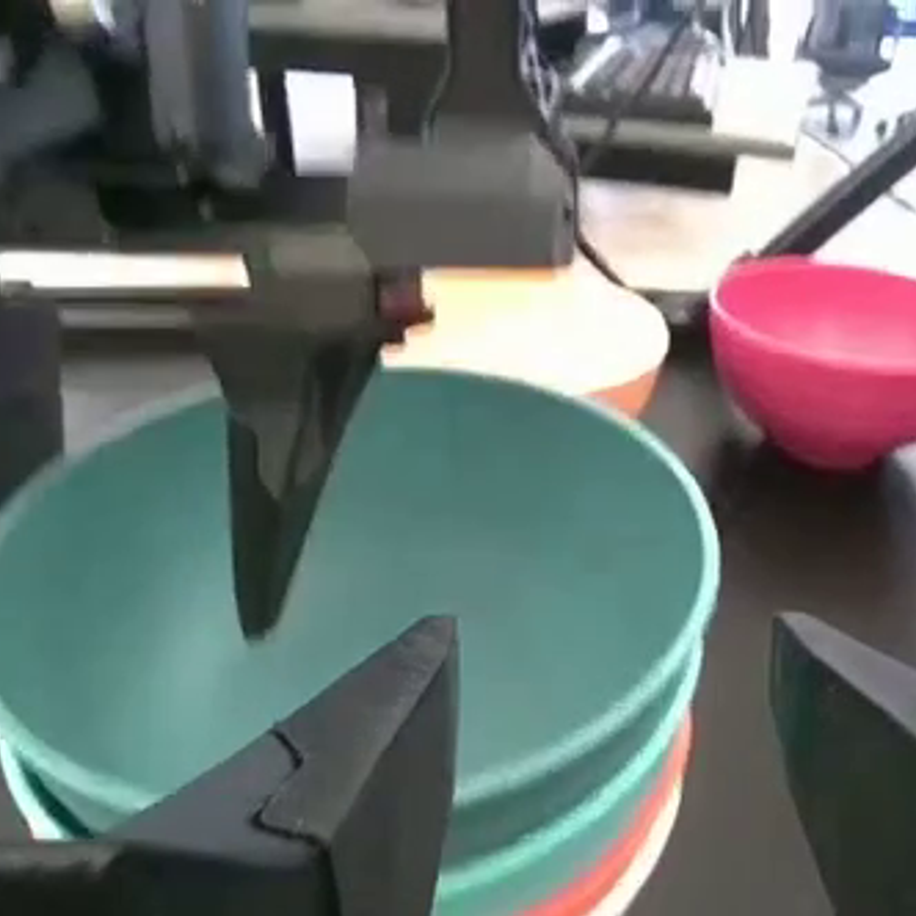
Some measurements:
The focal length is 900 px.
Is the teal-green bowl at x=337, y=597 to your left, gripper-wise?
Yes
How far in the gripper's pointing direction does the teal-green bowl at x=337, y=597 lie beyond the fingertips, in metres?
0.128 metres
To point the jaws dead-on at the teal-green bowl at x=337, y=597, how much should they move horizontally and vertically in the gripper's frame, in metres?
Left: 0.066 metres, down: 0.053 metres
